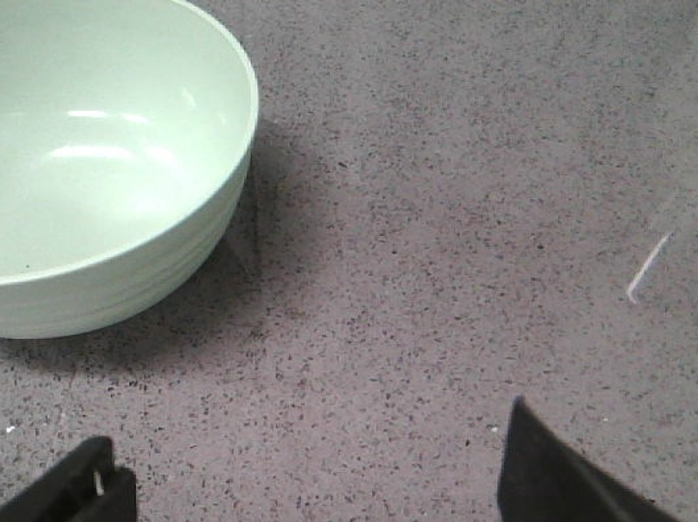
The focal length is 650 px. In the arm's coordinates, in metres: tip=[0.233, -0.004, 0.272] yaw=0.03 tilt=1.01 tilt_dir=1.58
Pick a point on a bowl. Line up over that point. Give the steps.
Bowl: at (69, 137)
Spot straight below the gripper: below the picture
Error right in the picture ≈ -0.130 m
Error up in the picture ≈ 0.254 m
Picture right, in the arm's axes = (cos(yaw), sin(yaw)) = (cos(0.03), sin(0.03)) = (1.000, 0.030)
Picture up, in the arm's axes = (-sin(yaw), cos(yaw)) = (-0.030, 1.000)
Move = error right * picture right + error up * picture up = -0.130 * (1.000, 0.030) + 0.254 * (-0.030, 1.000) = (-0.138, 0.250) m
New position = tip + move = (0.233, -0.004) + (-0.138, 0.250) = (0.095, 0.246) m
Distance to move = sqrt((-0.138)^2 + 0.250^2) = 0.286 m
Lined up to begin with (within 0.02 m)? 0.286 >= 0.02, so no
